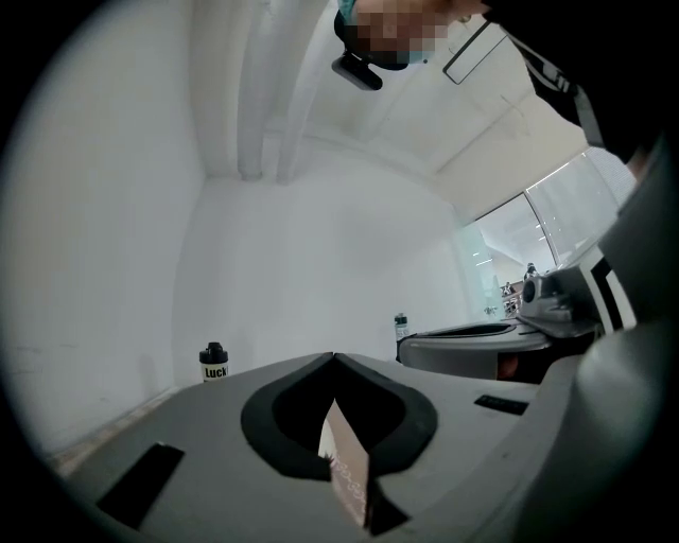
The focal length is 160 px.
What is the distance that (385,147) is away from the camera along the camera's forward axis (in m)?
2.05

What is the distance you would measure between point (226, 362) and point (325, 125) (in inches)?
96.82

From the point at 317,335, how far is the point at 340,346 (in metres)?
0.13

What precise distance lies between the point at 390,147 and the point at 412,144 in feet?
1.20

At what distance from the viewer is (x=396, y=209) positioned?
1.33m

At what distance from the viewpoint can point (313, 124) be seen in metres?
1.47

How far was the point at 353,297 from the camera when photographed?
2.893ft

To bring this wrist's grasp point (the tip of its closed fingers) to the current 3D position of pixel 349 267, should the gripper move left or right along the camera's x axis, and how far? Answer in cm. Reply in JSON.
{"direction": "right", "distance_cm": 5.2}

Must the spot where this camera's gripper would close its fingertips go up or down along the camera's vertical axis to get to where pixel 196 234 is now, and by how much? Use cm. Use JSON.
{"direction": "up", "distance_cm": 23.6}

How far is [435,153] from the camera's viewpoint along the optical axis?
84.44 inches

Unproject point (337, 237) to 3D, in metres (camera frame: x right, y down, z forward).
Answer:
(-0.010, -0.208, 0.974)

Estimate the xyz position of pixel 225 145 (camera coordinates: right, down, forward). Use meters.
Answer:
(-0.641, -0.704, 0.645)

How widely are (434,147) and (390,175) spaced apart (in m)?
1.55

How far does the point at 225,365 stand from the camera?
378 millimetres

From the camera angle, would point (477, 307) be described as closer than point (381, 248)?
No

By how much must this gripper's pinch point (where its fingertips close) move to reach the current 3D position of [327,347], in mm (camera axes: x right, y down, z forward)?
(-67, 324, 627)

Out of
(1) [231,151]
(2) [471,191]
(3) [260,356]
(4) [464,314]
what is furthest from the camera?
(2) [471,191]

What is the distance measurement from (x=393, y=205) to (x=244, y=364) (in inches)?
60.37

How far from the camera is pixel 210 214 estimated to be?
702mm

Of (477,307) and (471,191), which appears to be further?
(471,191)

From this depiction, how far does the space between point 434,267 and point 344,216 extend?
904mm

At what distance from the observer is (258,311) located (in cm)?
67.0

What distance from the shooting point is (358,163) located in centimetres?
135.9

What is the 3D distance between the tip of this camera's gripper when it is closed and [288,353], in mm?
683

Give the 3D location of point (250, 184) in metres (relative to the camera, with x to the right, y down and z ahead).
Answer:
(-0.553, -0.543, 0.853)

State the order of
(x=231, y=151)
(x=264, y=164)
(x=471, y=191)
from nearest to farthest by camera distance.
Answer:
(x=231, y=151)
(x=264, y=164)
(x=471, y=191)

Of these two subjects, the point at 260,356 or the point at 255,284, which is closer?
the point at 260,356
